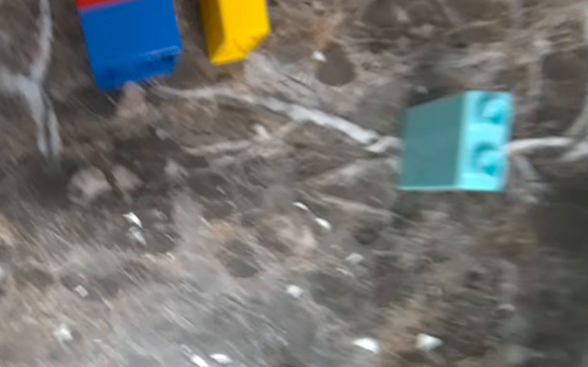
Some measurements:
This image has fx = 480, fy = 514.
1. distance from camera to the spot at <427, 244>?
The spot at <427, 244> appears at a camera distance of 23.2cm.
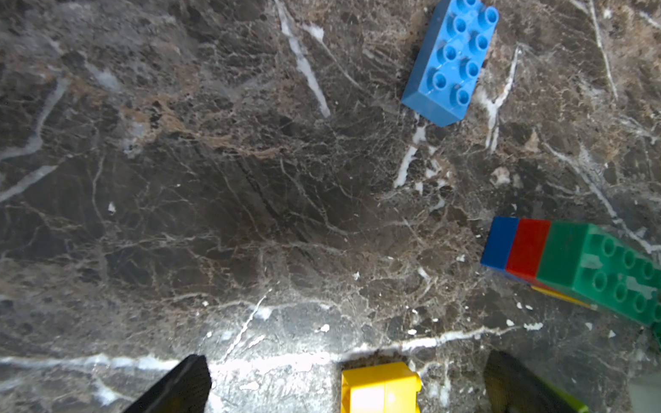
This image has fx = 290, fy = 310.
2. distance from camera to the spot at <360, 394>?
The spot at <360, 394> appears at a camera distance of 14.7cm.
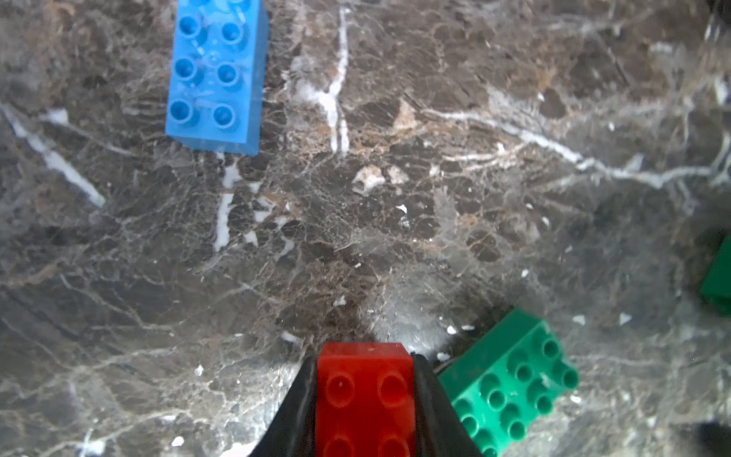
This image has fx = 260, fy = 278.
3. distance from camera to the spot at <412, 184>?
The spot at <412, 184> appears at a camera distance of 13.4cm.
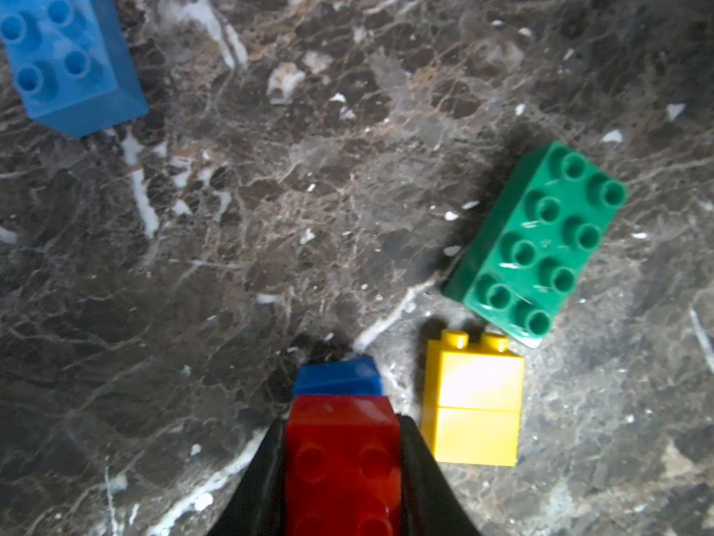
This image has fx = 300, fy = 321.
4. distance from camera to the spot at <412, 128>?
The spot at <412, 128> appears at a camera distance of 12.4cm.
